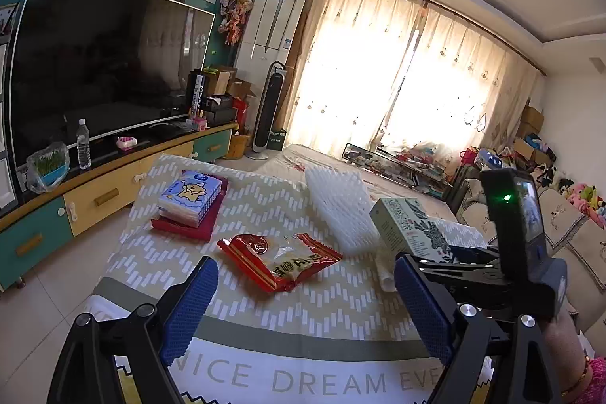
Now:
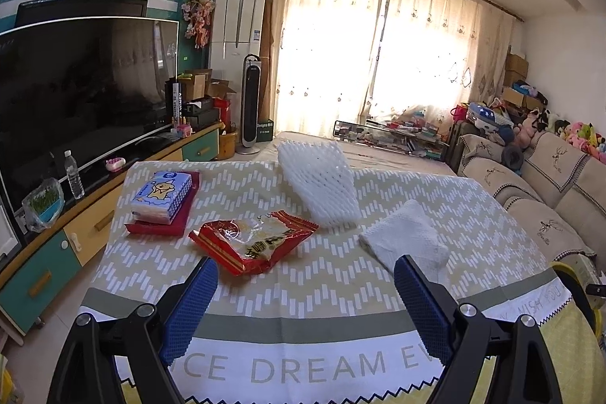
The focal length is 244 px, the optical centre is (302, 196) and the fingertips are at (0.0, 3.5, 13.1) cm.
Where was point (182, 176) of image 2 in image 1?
[213, 180]
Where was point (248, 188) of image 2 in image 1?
[275, 205]
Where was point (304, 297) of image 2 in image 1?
[322, 318]
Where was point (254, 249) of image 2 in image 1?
[282, 268]
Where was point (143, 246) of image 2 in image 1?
[168, 244]
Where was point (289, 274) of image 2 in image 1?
[309, 295]
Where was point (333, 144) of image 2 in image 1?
[356, 174]
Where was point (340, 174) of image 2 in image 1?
[363, 207]
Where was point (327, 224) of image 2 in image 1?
[345, 253]
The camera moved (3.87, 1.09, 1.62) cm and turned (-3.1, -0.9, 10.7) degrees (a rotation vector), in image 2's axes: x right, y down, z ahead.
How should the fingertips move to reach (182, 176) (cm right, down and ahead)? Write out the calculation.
In image 1: (213, 180)
Lens distortion: too large to triangulate
Estimated depth ~ 27.4 cm
Right of the camera ~ -14.9 cm
Down from the camera ~ -2.5 cm
From the fingertips = (right, down, depth) - fingertips = (-14.9, -2.5, 27.4) - (0.0, 3.5, 13.1) = (-14.9, -6.0, 14.3) cm
If I closed now, would that point be between the fingertips? no
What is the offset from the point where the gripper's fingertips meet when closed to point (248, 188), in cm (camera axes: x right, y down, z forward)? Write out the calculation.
In image 1: (275, 205)
Lens distortion: small
Without the rotation = (275, 205) rotated by (3.1, 0.9, -10.7) degrees = (280, 196)
Shift in x = 280 - 248 = 32 px
Pixels from centre = 280 - 302 = -22 px
Depth = (focal length * move right - pixels from centre * move ahead) / shift = (244 * 3.87 - (-22) * 1.62) / 32 = (944.28 - (-35.64)) / 32 = 979.92 / 32 = 30.6 cm
Right of the camera = (x - centre x) * depth / focal length = (248 - 302) * 30.6 / 244 = -6.8 cm
Down from the camera = (y - centre y) * depth / focal length = (188 - 196) * 30.6 / 244 = -1.0 cm
From the fingertips = (right, down, depth) - fingertips = (-6.8, -1.0, 30.6) - (0.0, 3.5, 13.1) = (-6.8, -4.5, 17.5) cm
If I closed now, would that point be between the fingertips? no
